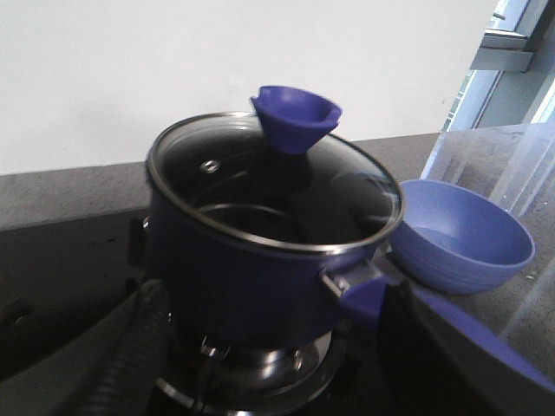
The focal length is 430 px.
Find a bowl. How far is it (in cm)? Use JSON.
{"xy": [460, 244], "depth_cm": 49.8}
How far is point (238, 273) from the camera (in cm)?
23.4
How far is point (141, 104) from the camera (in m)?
0.495
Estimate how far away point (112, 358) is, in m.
0.076
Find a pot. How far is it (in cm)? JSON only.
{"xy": [257, 207], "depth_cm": 24.3}
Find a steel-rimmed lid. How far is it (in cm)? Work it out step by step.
Location: (231, 172)
Edge pixels: (150, 152), (400, 216)
Size in the image = √((400 - 150)² + (216 - 152)²) = 258 px
Physical size ≈ 16.1 cm
Depth = focal length · physical size / size in the image = 430 · 16.1 / 258 = 26.8 cm
